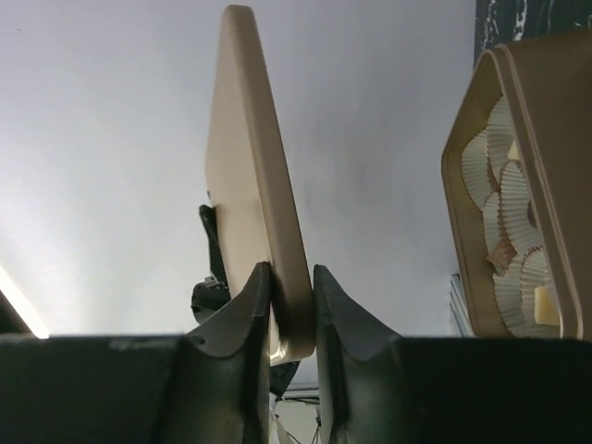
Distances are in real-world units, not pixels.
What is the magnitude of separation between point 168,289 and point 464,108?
24.93 inches

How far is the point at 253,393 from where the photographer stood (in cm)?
7.2

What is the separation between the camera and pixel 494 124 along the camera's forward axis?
303 millimetres

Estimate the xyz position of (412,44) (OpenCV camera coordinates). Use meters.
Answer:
(0.145, -0.234, 0.463)

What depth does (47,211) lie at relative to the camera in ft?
2.149

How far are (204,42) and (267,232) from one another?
1.456 ft

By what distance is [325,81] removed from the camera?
499 millimetres

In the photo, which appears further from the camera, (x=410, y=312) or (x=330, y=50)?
(x=410, y=312)

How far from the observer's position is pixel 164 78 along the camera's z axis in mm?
515

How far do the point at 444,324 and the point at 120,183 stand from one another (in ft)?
2.171

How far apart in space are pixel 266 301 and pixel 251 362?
0.121ft

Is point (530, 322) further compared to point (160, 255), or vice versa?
point (160, 255)

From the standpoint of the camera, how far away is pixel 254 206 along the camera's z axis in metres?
0.154

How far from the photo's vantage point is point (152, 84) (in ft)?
1.709

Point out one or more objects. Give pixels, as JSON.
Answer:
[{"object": "box", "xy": [518, 186]}]

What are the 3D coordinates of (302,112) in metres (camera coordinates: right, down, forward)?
(0.003, -0.164, 0.524)

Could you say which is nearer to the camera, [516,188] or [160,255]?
[516,188]

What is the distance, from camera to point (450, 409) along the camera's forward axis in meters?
0.030
